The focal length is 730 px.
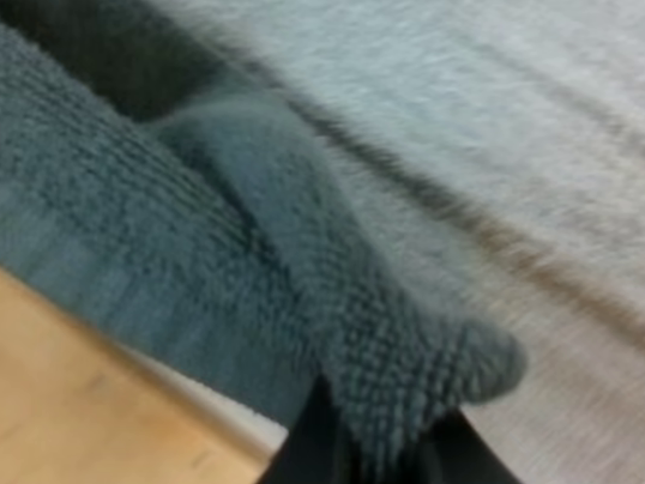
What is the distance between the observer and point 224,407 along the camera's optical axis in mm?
363

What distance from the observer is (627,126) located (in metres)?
0.326

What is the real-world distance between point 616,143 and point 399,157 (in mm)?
97

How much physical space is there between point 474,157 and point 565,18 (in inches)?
2.93

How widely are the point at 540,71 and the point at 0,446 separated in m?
0.331

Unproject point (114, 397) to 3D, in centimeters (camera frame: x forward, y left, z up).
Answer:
(37.6, 10.6, -7.9)

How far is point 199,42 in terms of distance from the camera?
1.202 feet

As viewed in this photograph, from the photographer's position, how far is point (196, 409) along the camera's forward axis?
366mm

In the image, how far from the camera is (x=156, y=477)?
1.214 ft

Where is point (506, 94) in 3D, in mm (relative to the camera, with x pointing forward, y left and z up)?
(339, -85, 69)

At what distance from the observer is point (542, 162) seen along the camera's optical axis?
334 millimetres

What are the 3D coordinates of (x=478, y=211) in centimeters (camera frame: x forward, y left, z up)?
(34.0, -7.3, 1.4)

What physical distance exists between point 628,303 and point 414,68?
146 millimetres

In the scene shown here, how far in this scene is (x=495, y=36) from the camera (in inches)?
13.40

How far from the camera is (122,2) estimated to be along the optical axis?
1.067 ft

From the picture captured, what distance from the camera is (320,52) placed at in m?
0.359

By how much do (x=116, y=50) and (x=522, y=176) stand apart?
0.187 metres

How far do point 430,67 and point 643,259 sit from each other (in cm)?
13.0
